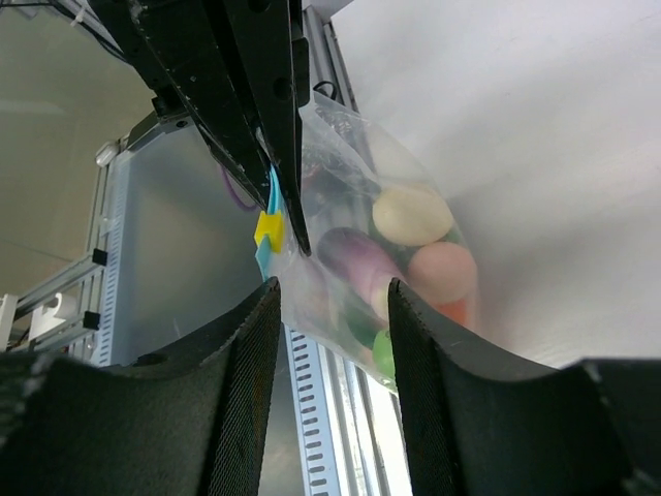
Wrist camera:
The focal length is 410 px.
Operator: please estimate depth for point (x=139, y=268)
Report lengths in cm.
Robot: About 67.0 cm.
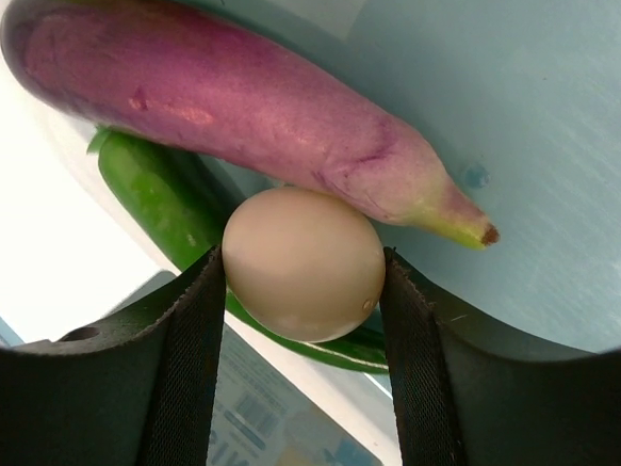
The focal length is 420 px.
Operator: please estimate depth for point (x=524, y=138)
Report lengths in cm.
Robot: About 11.6 cm.
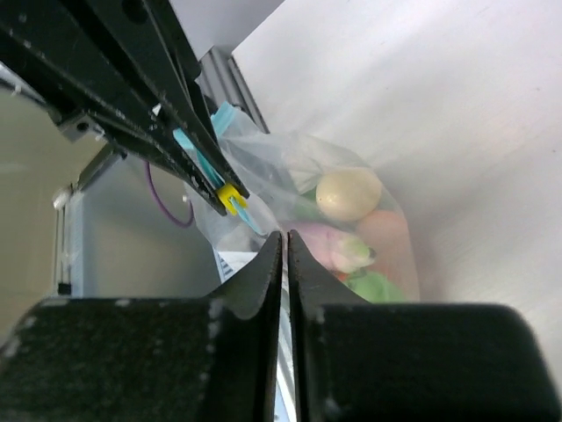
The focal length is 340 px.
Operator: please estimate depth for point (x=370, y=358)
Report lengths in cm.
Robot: About 3.4 cm.
